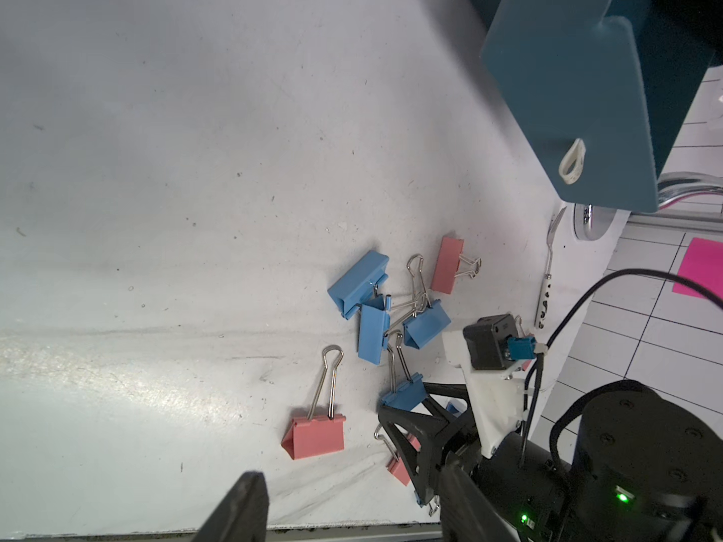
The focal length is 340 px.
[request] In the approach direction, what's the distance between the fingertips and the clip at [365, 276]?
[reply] About 17.3 centimeters
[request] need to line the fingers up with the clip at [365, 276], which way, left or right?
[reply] Right
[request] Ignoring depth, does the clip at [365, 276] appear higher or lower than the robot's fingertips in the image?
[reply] Higher
